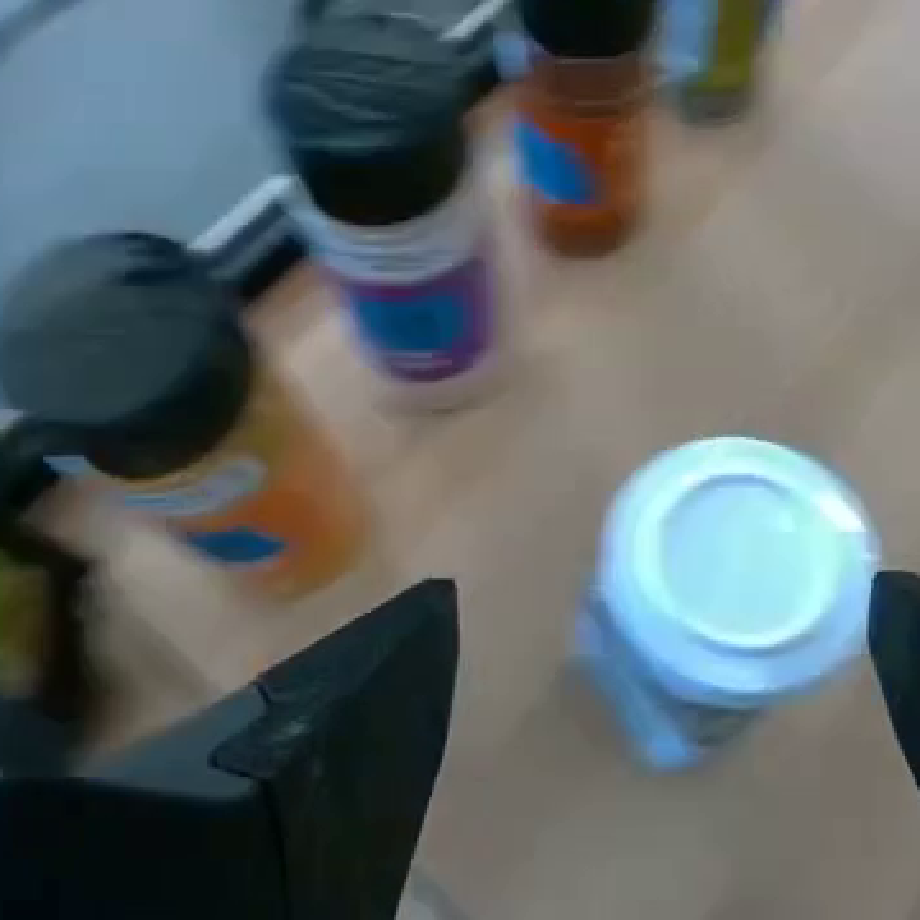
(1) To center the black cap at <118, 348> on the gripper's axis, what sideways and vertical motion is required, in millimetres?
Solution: 94 millimetres left, then 25 millimetres up.
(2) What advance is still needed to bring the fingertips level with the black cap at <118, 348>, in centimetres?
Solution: 5.0 centimetres.
